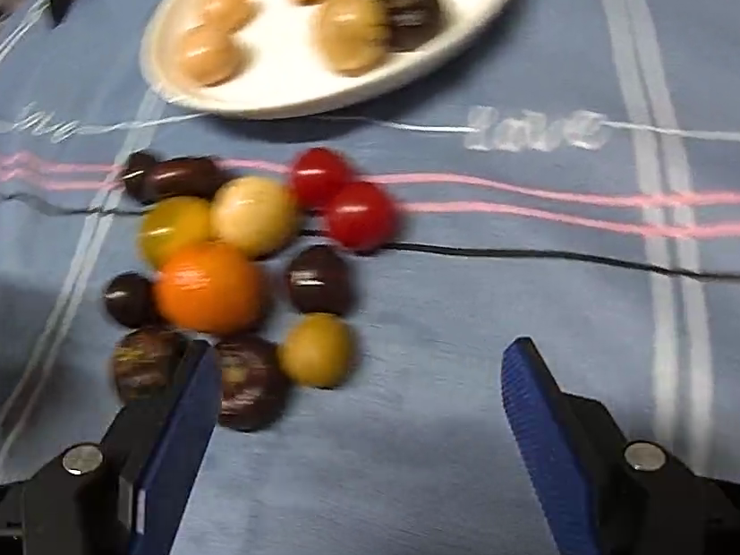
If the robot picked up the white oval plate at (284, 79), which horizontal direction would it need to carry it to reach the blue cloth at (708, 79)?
right
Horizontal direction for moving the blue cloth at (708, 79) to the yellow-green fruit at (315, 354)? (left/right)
left
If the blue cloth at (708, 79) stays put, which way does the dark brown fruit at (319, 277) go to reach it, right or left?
right
